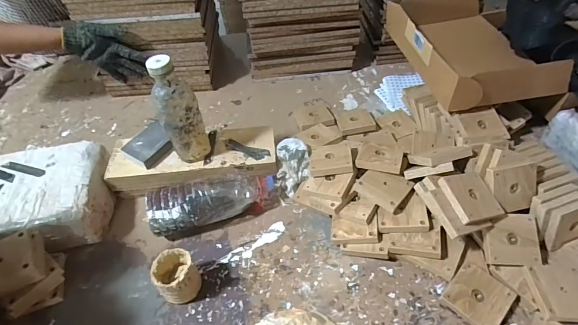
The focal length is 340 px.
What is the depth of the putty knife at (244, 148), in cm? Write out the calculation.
Edges: (224, 142), (270, 156)
Actual size across the view ≈ 9.8 cm
Size in the image = √((270 - 224)² + (156 - 142)²) = 48 px
Distance = focal length · actual size / size in the image = 340 · 9.8 / 48 = 69.4 cm
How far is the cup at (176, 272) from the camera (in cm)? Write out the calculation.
Edges: (175, 247), (175, 304)
Actual size across the view ≈ 9.2 cm
Size in the image = 304 - 247 = 57 px
Distance = focal length · actual size / size in the image = 340 · 9.2 / 57 = 54.9 cm
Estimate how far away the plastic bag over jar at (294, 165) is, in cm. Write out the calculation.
Edges: (290, 137), (290, 200)
Actual size across the view ≈ 13.2 cm
Size in the image = 200 - 137 = 63 px
Distance = focal length · actual size / size in the image = 340 · 13.2 / 63 = 71.2 cm
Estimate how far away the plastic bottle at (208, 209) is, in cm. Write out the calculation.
Edges: (147, 217), (271, 183)
Actual size across the view ≈ 24.8 cm
Size in the image = √((271 - 147)² + (217 - 183)²) = 129 px
Distance = focal length · actual size / size in the image = 340 · 24.8 / 129 = 65.4 cm
